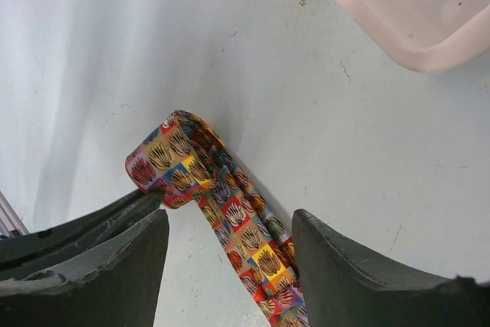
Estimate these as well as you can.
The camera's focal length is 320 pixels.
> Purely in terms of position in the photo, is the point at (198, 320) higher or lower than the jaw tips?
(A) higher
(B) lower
B
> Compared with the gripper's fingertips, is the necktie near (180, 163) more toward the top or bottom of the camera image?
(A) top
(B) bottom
A
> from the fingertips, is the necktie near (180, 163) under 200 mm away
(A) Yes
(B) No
A
